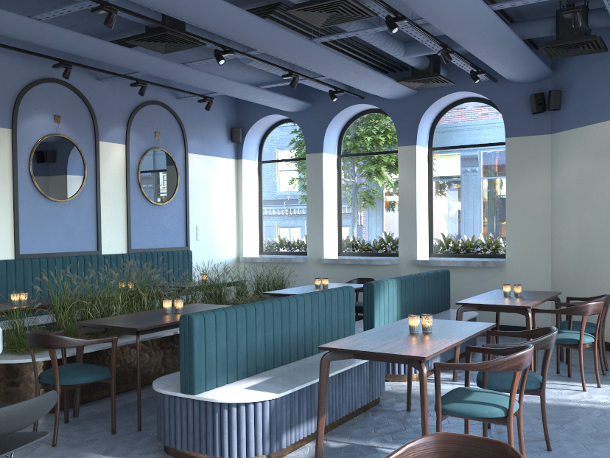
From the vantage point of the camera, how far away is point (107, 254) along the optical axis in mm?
8914

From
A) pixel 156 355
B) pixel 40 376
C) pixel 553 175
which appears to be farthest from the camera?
pixel 553 175

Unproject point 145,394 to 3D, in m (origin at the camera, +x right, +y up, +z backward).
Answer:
(-1.44, -1.49, -5.84)

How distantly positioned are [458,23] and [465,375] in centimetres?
354

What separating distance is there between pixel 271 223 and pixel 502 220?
406 centimetres

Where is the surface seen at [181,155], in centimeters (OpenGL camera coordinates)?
(-193, 114, -1021)

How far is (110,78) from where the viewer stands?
28.5 ft

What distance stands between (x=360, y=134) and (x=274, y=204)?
2.03 m

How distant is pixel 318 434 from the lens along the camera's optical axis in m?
3.98

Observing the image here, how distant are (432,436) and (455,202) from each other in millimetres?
8038

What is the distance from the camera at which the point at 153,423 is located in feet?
16.2

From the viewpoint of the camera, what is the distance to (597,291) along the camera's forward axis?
784cm

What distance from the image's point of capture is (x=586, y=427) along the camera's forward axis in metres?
4.76

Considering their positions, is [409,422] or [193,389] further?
[409,422]

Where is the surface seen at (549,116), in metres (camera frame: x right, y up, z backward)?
(3.24, 1.49, -8.75)

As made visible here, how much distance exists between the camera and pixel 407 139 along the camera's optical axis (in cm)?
979

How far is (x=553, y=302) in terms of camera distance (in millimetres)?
8680

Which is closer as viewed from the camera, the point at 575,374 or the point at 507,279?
the point at 575,374

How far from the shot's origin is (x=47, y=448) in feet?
14.5

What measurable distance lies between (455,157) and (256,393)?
22.1 ft

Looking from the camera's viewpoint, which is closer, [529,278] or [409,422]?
[409,422]

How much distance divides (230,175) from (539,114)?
509 cm

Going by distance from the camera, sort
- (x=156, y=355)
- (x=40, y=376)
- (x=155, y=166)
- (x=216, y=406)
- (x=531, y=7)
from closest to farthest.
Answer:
(x=216, y=406) < (x=40, y=376) < (x=156, y=355) < (x=531, y=7) < (x=155, y=166)
